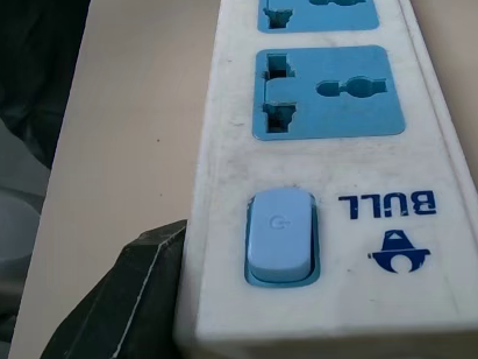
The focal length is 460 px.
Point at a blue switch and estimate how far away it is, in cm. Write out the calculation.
Location: (280, 236)
Edge pixels: (247, 236), (318, 236)
Span in the image = 318 − 247 = 71 px
Actual span ≈ 1.2 cm
Distance from the camera = focal length × actual span ÷ span in the image = 460 × 1.2 ÷ 71 = 7.8 cm
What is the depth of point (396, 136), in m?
0.09
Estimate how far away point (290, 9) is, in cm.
12.2
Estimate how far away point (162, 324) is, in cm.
6.9
